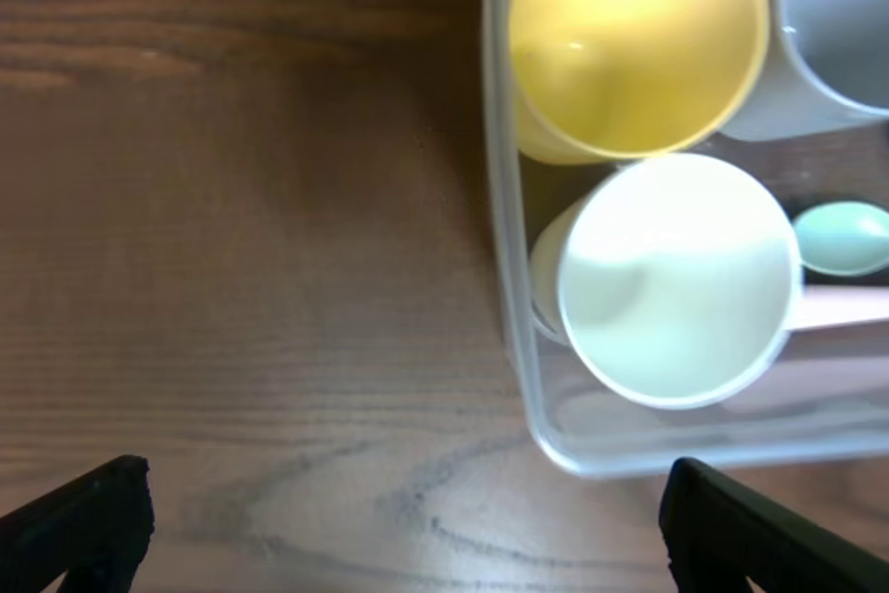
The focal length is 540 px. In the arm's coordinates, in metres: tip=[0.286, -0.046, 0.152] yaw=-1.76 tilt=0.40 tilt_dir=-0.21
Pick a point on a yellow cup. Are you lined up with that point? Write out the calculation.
Yellow cup: pixel (637, 68)
Spot straight below the gripper: (395, 355)
Error right in the image ≈ 0.093 m
Error up in the image ≈ 0.120 m
Image right, in the arm's axes = (cos(yaw), sin(yaw)) = (cos(-1.76), sin(-1.76)) = (-0.188, -0.982)
Image up, in the arm's axes = (-sin(yaw), cos(yaw)) = (0.982, -0.188)
Move = error right × image right + error up × image up = 0.093 × (-0.188, -0.982) + 0.120 × (0.982, -0.188) = (0.100, -0.114) m
New position = tip + move = (0.286, -0.046) + (0.100, -0.114) = (0.386, -0.160) m
Length of the move = √(0.100² + (-0.114)²) = 0.152 m
Lined up (within 0.02 m)? 0.152 ≥ 0.02, so no
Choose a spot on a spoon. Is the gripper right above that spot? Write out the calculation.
Spoon: pixel (853, 239)
Spot straight below the gripper: (395, 355)
Error right in the image ≈ 0.208 m
Error up in the image ≈ 0.056 m
Image right, in the arm's axes = (cos(yaw), sin(yaw)) = (cos(-1.76), sin(-1.76)) = (-0.188, -0.982)
Image up, in the arm's axes = (-sin(yaw), cos(yaw)) = (0.982, -0.188)
Move = error right × image right + error up × image up = 0.208 × (-0.188, -0.982) + 0.056 × (0.982, -0.188) = (0.016, -0.215) m
New position = tip + move = (0.286, -0.046) + (0.016, -0.215) = (0.302, -0.261) m
Length of the move = √(0.016² + (-0.215)²) = 0.216 m
Lined up (within 0.02 m)? 0.216 ≥ 0.02, so no
